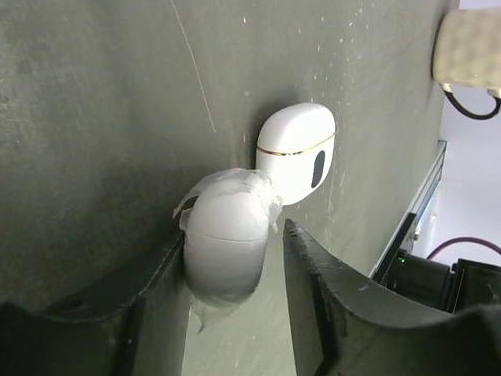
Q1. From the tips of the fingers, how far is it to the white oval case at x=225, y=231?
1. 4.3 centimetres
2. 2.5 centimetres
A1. 1.

